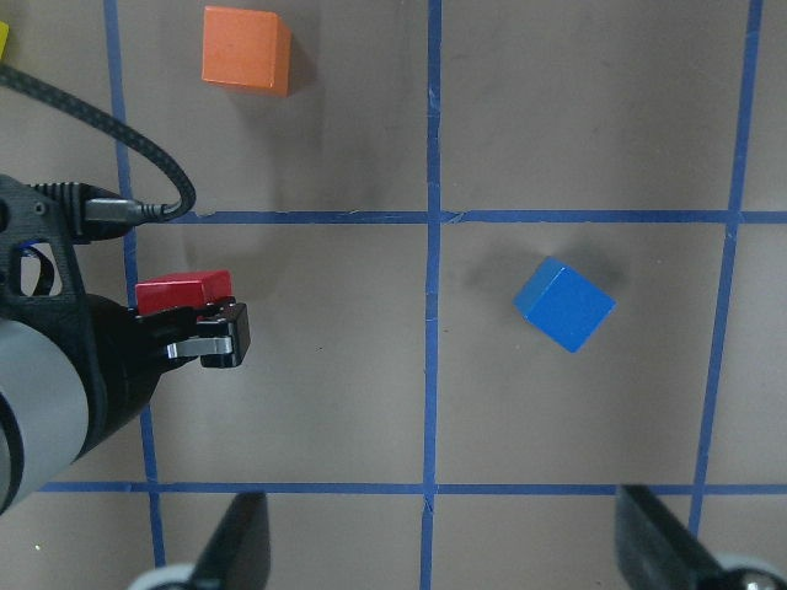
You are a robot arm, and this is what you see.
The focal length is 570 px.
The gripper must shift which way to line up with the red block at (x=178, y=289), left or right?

Left.

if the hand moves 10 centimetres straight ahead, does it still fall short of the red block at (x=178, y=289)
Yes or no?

Yes.

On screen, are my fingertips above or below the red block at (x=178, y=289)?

Below.

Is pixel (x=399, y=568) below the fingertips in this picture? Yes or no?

Yes.

